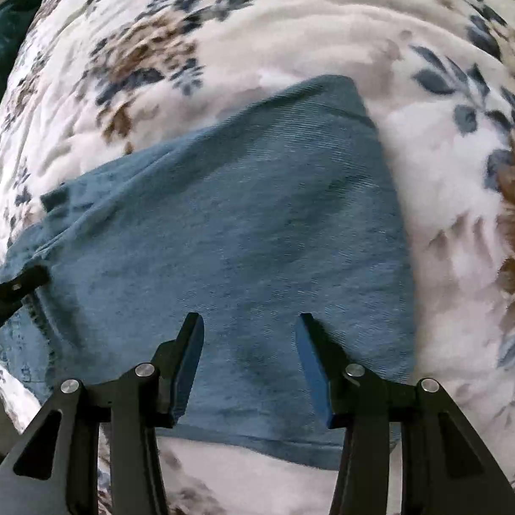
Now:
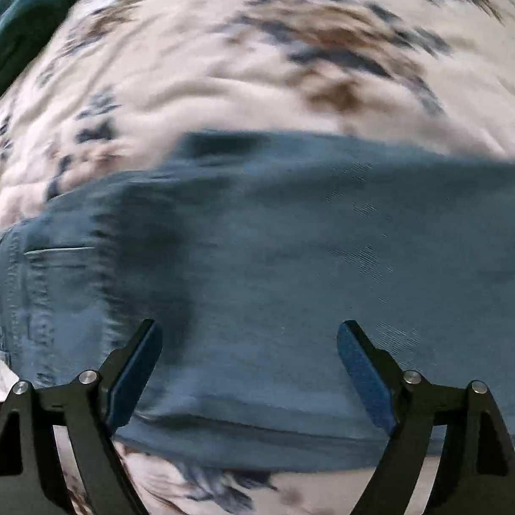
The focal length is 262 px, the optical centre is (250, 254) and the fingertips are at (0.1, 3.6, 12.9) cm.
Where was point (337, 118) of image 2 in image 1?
[122, 142]
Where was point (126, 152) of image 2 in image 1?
[33, 209]
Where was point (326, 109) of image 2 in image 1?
[115, 138]
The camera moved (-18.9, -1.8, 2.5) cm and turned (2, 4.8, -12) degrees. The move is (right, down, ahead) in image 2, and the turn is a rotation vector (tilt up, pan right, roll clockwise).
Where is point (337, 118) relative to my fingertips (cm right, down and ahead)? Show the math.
Match in image 1: (122, 142)
Lens distortion: too large to triangulate
Depth by eye: about 17.7 cm
Right of the camera: about 6.8 cm
Down from the camera: about -10.7 cm
Offset = (right, down, depth) - fingertips = (6.8, -10.7, 17.7) - (0.1, 3.6, 12.9) = (6.7, -14.3, 4.8) cm
Between the fingers? no
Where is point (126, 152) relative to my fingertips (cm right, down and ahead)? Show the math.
Match in image 1: (33, 209)
Lens distortion: too large to triangulate
Depth by eye: about 23.1 cm
Right of the camera: about -12.7 cm
Down from the camera: about -10.5 cm
Offset = (right, down, depth) - fingertips = (-12.7, -10.5, 23.1) - (0.1, 3.6, 12.9) = (-12.8, -14.1, 10.2) cm
Between the fingers? no
